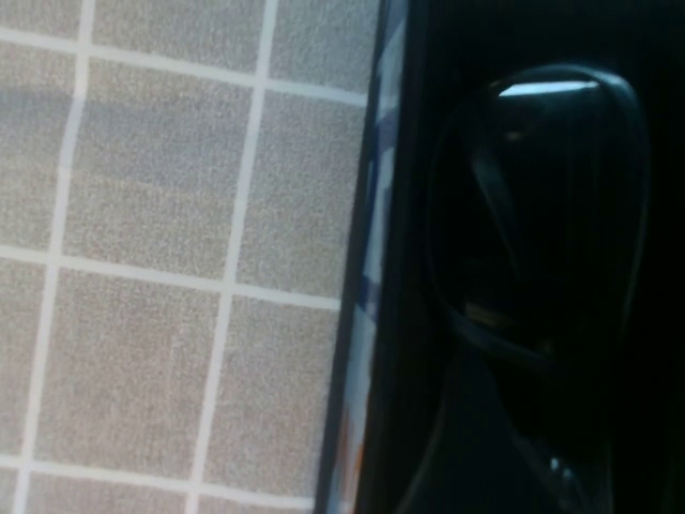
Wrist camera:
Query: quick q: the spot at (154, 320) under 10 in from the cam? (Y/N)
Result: Y
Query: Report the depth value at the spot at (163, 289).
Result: From where the picture was taken, the spot at (163, 289) is about 14.9 cm away.
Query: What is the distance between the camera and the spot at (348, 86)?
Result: Measured from the camera, the spot at (348, 86) is 14.9 cm away.
